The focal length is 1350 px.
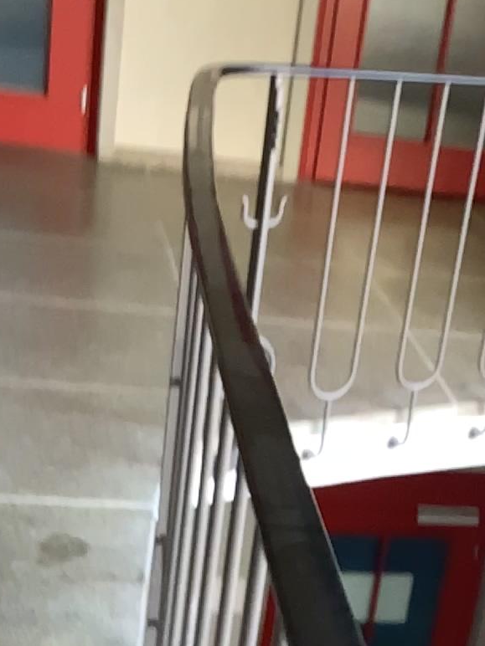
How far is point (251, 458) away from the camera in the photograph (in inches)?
44.4

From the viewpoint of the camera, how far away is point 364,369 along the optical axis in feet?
13.2

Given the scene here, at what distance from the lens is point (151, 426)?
3.39 meters

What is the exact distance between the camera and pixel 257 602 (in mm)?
1096

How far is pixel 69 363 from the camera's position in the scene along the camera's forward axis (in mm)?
3704

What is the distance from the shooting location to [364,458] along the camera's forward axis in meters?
3.76

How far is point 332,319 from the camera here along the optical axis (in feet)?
14.3
